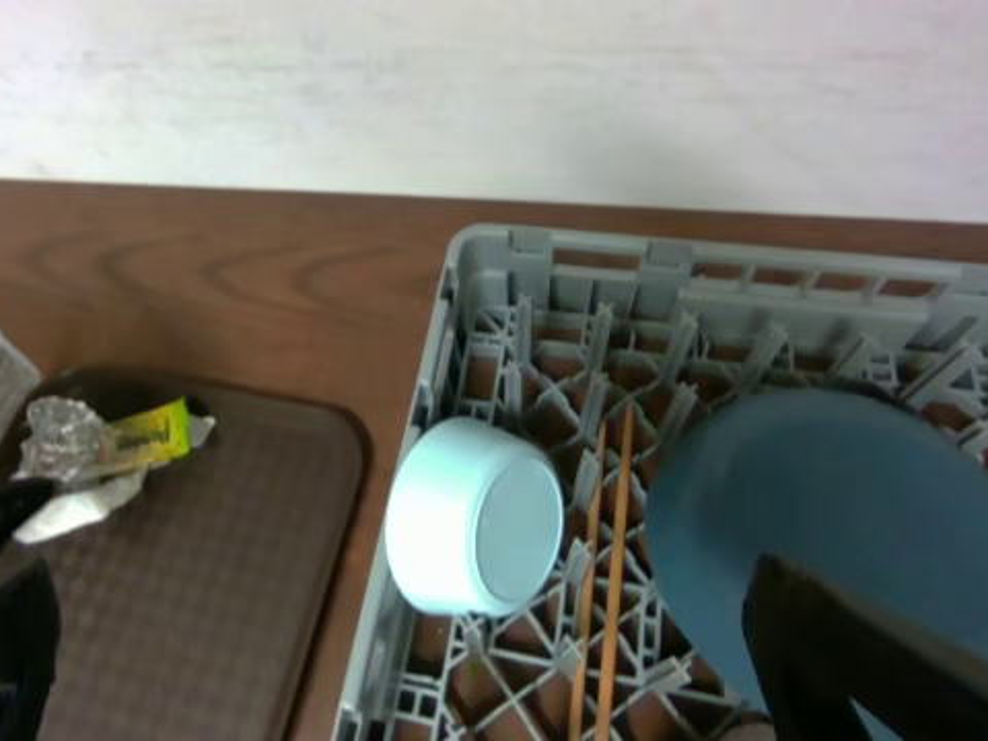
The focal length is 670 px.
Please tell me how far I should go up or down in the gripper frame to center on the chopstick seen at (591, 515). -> down 0.206 m
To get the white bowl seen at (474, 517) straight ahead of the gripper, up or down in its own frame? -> down
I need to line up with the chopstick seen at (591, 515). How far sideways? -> right 0.123 m
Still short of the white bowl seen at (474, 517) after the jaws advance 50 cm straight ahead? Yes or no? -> no
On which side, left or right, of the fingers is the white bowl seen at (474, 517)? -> right
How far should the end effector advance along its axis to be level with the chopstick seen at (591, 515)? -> 0.296 m
